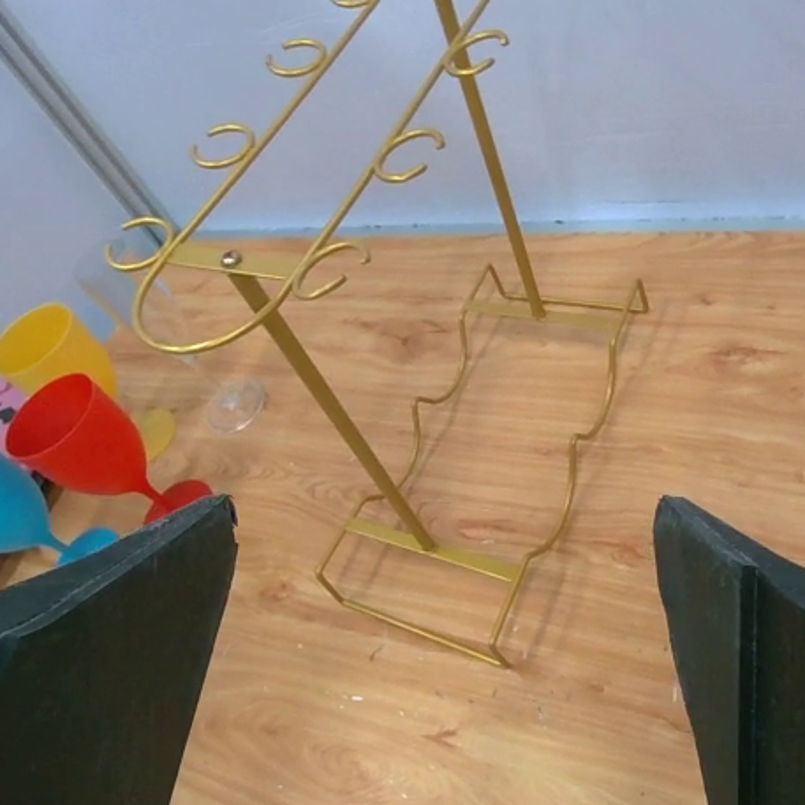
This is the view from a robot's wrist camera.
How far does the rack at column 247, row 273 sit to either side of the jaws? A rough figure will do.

0.09 m to the left or so.

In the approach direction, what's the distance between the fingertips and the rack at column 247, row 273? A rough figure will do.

0.18 m more.

